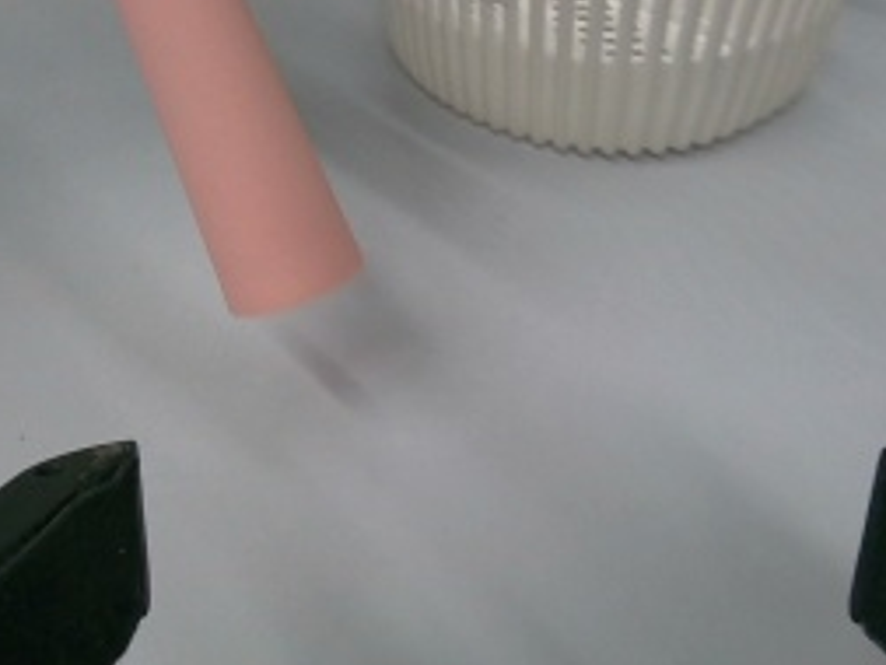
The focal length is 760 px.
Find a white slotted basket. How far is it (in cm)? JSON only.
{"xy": [611, 71], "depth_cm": 20.3}
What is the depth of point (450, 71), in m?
0.23
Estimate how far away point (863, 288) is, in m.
0.19
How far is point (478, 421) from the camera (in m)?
0.17
